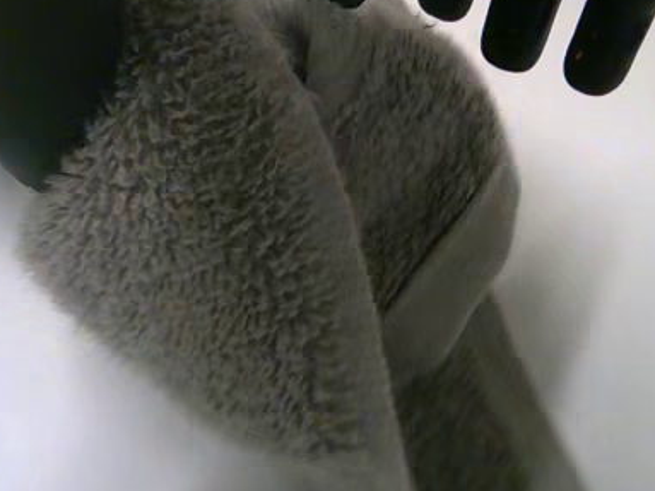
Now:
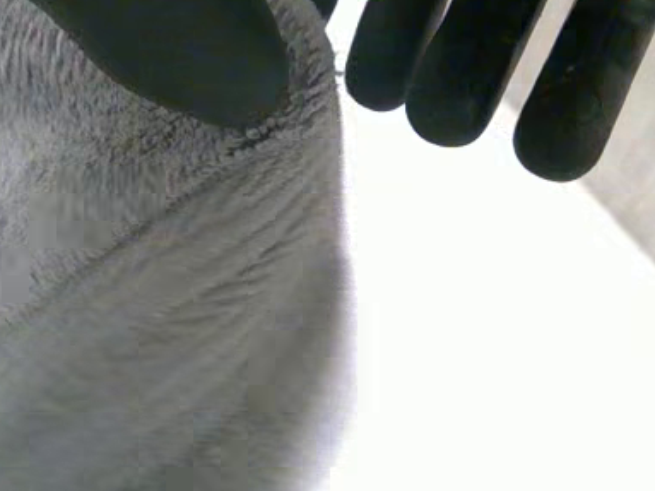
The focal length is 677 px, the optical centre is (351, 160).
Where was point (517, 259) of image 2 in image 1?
out of view
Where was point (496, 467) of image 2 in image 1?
out of view
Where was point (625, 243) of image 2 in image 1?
out of view
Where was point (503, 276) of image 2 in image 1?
out of view
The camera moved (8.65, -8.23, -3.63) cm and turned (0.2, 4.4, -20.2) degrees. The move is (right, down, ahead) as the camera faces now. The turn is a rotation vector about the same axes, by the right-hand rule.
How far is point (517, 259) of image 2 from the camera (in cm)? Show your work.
Same point in image 1: out of view, so can't triangulate
Depth by eye ≈ 52.1 cm
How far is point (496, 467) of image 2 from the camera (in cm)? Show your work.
Same point in image 1: out of view, so can't triangulate
Depth by eye ≈ 41.3 cm
